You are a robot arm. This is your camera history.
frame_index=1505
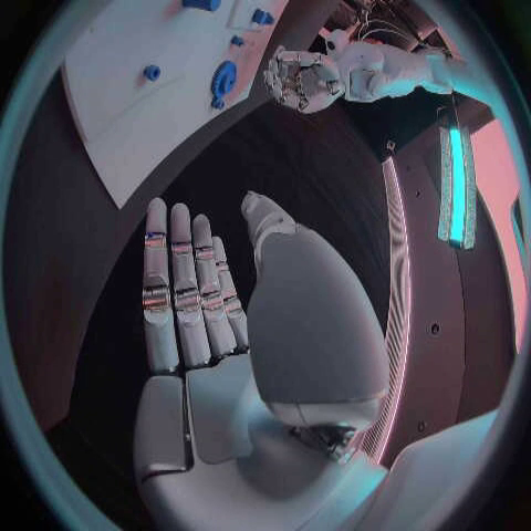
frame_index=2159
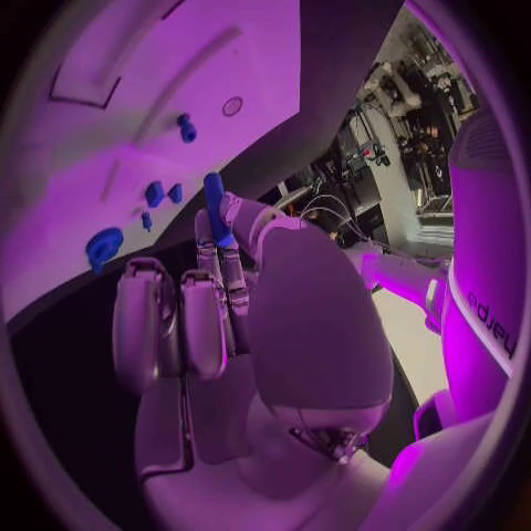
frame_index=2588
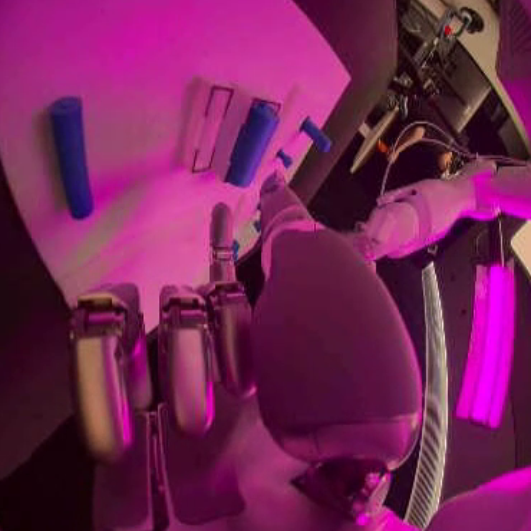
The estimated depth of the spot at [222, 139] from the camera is 0.14 m.
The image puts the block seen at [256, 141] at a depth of 0.14 m.
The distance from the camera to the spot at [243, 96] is 0.11 m.
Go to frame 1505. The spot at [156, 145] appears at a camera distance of 0.17 m.
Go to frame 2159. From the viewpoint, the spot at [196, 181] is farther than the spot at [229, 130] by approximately 0.06 m.
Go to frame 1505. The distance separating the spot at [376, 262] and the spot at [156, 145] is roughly 1.70 m.
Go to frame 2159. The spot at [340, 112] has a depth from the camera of 0.23 m.
